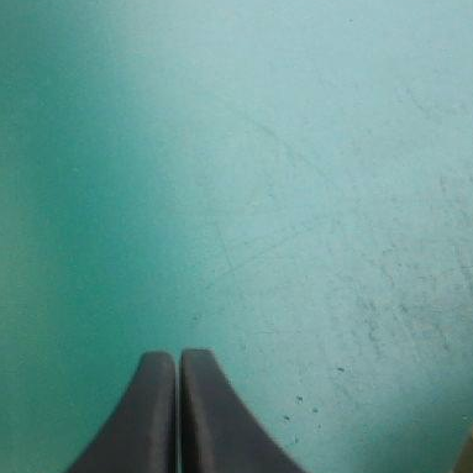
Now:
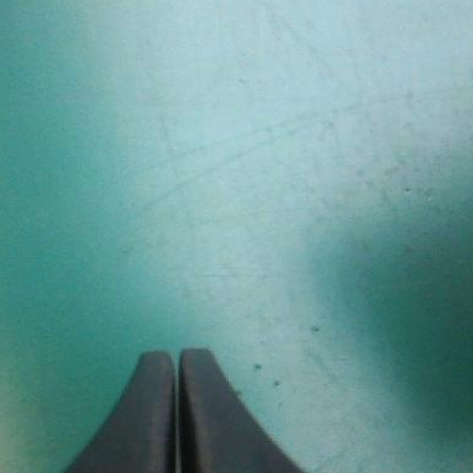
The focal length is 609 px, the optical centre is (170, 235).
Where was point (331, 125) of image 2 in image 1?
[339, 222]
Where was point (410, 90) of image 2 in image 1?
[394, 195]
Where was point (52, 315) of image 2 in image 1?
hidden
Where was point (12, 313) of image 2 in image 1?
[116, 365]
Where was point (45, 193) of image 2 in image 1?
[136, 280]
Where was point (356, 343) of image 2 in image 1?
[372, 379]
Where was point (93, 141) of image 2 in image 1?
[168, 242]
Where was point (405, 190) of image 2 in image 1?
[398, 265]
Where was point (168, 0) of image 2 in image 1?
[216, 145]
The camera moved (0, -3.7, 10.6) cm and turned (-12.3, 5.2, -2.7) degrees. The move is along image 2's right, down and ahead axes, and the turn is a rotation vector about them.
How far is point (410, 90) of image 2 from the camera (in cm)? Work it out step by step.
In image 1: (394, 195)
Lens distortion: small
Without the rotation = (394, 195) rotated by (12.3, -5.2, 2.7) degrees = (344, 72)
Disparity in x = 344 - 410 = -66 px
Pixels from centre = 344 - 170 = 174 px
Depth = (focal length × move right - pixels from centre × move ahead) / disparity = (609 × 0 - 174 × 10.6) / (-66) = (0 - 1844.4) / (-66) = -1844.4 / (-66) = 27.9 cm
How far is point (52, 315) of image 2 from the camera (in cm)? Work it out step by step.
In image 1: hidden, so can't triangulate
Depth ≈ 26.4 cm
